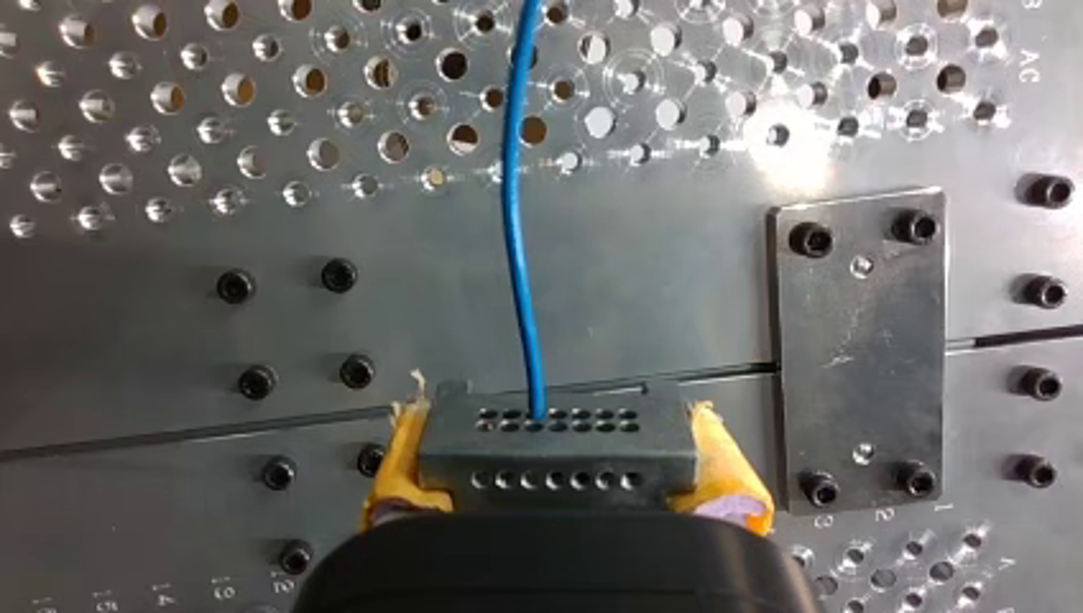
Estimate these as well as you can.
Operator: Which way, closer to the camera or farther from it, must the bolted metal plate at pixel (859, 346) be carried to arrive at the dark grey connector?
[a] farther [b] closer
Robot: b
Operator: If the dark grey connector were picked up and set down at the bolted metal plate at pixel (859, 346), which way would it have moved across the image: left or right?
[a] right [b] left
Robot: a
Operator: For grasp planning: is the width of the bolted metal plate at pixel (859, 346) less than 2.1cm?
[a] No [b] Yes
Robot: a
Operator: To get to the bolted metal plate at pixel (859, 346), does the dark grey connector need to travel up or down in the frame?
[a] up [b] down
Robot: a
